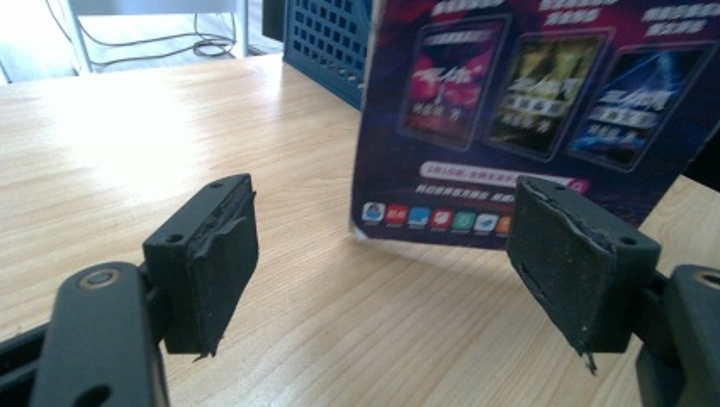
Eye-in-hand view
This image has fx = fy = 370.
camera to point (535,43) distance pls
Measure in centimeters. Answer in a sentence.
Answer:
It's roughly 17.7cm from the lens.
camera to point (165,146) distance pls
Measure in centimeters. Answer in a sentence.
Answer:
It's roughly 31.7cm from the lens.
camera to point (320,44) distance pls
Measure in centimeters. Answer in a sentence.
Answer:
It's roughly 45.0cm from the lens.
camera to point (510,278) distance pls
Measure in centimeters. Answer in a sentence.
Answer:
It's roughly 26.9cm from the lens.
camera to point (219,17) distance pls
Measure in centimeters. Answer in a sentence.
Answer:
It's roughly 214.9cm from the lens.
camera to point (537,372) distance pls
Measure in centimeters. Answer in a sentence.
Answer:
It's roughly 21.5cm from the lens.
